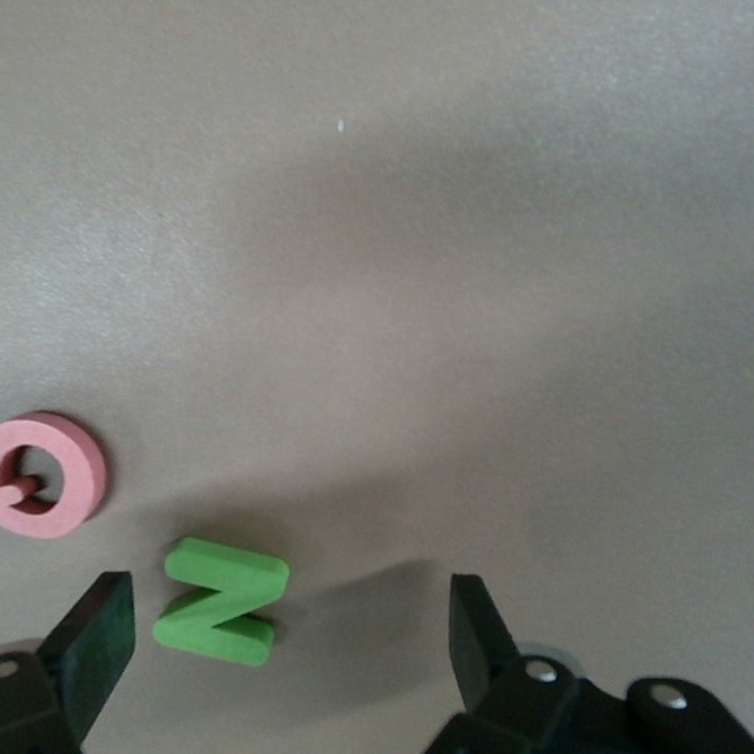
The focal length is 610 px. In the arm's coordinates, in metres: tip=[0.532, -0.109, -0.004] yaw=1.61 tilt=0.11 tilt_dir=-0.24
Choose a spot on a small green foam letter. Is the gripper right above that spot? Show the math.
Small green foam letter: pixel (206, 621)
Spot straight below the gripper: (291, 606)
Error right in the picture: about -0.022 m
Error up in the picture: about 0.000 m
Picture right, in the arm's axes = (cos(yaw), sin(yaw)) = (cos(1.61), sin(1.61)) = (-0.039, 0.999)
Picture up, in the arm's axes = (-sin(yaw), cos(yaw)) = (-0.999, -0.039)
Move = error right * picture right + error up * picture up = -0.022 * (-0.039, 0.999) + 0.000 * (-0.999, -0.039) = (0.001, -0.022) m
Goal = tip + move = (0.532, -0.109) + (0.001, -0.022) = (0.533, -0.131) m
Length of the move = sqrt(0.001^2 + (-0.022)^2) = 0.022 m
Lined up (within 0.02 m)? 0.022 >= 0.02, so no
